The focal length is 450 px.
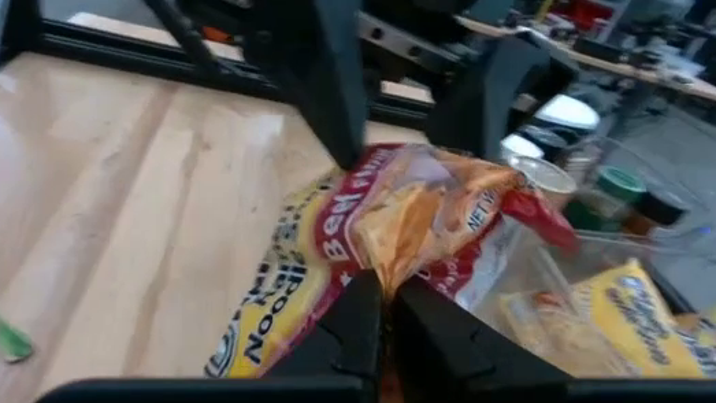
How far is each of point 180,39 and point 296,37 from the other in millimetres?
468

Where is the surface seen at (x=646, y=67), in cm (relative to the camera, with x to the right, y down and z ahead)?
(150.3, -69.4, 235.5)

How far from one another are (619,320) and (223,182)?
1.155 feet

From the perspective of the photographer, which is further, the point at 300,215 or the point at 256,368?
the point at 300,215

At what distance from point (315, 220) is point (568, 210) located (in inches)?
15.80

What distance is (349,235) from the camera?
108mm

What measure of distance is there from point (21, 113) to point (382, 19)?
0.417 metres

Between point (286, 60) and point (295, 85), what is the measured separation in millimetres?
13

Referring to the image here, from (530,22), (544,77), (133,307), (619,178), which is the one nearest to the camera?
(544,77)

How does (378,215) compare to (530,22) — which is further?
(530,22)

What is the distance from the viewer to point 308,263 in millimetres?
118

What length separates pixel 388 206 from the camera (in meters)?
0.109

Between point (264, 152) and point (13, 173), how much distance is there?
0.235 meters

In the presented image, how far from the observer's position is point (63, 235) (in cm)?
32.1

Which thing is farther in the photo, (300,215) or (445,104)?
(445,104)

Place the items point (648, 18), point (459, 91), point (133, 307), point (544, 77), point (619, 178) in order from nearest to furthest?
point (459, 91), point (544, 77), point (133, 307), point (619, 178), point (648, 18)

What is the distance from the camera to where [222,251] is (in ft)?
1.171

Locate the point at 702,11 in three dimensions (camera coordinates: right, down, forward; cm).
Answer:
(321.7, -176.8, 425.1)

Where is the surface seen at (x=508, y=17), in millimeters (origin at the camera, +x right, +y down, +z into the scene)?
(729, -893, 2181)

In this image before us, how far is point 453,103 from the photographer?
0.622 feet

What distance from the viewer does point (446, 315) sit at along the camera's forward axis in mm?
78

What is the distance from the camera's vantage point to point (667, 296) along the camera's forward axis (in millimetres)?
470

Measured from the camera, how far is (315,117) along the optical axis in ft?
0.486
